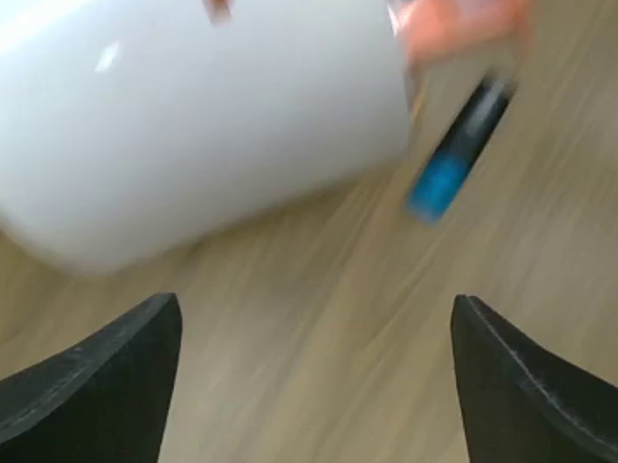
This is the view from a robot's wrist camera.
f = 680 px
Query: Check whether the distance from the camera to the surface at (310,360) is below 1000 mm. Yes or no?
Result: Yes.
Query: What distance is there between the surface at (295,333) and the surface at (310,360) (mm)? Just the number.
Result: 21
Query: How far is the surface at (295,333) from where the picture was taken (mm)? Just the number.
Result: 450
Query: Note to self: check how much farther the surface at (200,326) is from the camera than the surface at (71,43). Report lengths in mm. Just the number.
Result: 228
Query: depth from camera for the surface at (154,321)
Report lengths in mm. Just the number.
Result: 129
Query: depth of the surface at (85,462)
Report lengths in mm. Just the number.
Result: 96
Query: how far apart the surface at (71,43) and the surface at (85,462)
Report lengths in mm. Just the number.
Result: 168
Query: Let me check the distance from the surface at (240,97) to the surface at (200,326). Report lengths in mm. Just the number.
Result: 243
